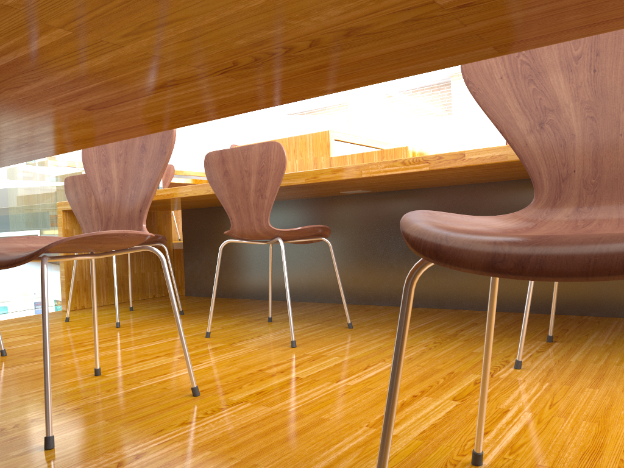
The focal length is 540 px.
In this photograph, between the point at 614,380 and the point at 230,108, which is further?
the point at 614,380

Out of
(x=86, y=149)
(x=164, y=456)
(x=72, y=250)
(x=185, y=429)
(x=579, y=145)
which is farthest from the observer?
(x=86, y=149)

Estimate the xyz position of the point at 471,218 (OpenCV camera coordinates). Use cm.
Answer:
(22, -2, 76)

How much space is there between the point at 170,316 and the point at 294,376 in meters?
1.34

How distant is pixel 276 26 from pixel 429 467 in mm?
711

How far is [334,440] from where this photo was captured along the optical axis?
0.99m

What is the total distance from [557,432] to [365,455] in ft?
1.18

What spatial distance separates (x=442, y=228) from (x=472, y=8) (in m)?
0.24

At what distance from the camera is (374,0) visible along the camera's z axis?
0.41 meters

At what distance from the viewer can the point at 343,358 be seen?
5.29ft

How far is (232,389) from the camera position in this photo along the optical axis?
1.34 meters

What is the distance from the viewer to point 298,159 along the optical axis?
321cm

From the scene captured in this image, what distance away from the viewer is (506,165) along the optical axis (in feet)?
5.45

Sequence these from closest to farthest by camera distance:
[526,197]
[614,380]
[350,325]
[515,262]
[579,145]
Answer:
[515,262]
[579,145]
[614,380]
[350,325]
[526,197]

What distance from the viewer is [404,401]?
1.18m

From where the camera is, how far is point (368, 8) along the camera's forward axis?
43 cm

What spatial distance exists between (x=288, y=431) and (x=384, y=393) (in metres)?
0.30

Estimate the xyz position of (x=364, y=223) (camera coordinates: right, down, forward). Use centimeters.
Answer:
(26, -5, 269)

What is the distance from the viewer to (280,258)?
9.88 feet

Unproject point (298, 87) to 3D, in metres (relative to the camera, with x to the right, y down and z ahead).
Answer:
(-0.02, -0.18, 0.65)

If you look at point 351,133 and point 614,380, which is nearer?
point 614,380

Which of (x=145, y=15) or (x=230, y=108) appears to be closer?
(x=145, y=15)

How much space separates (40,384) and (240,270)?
1.77 metres
